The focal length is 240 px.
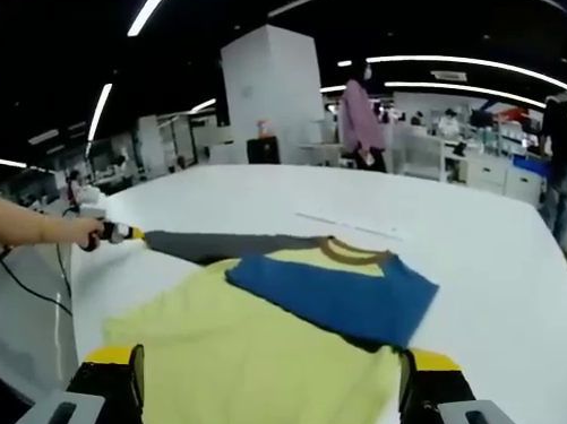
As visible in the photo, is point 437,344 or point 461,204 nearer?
point 437,344

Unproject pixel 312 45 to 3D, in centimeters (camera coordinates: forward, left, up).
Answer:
(315.1, -51.0, 267.3)

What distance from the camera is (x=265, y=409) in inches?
6.47

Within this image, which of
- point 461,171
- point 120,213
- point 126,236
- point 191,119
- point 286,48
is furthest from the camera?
point 191,119

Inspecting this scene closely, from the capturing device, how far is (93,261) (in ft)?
1.585

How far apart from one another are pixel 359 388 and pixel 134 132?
607.7 centimetres

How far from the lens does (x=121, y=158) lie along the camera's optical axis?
4.559 meters

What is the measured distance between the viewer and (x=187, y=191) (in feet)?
3.568

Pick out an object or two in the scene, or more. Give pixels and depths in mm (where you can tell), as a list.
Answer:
- white pillar (271, 91): 2860 mm
- white table (480, 277)
- yellow shirt (254, 366): 215 mm
- brown collar (350, 248): 430 mm

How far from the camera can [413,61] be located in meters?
4.267

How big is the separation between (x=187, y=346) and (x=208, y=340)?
2.9cm

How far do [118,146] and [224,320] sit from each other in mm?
5849

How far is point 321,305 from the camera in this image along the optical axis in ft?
0.961

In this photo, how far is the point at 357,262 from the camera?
1.257 feet

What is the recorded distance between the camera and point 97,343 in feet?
0.767

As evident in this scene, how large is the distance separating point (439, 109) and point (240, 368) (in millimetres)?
6965

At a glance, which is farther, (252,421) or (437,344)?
(437,344)

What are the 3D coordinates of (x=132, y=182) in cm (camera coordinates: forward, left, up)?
(476.0, 344.9, 77.5)
